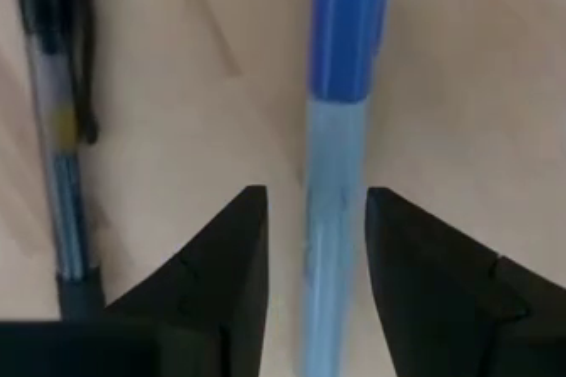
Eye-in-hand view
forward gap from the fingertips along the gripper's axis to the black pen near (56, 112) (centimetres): 1.8
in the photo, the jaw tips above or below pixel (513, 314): above
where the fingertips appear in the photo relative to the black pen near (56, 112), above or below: below
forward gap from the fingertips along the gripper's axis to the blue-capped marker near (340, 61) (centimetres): 0.6
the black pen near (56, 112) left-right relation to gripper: left
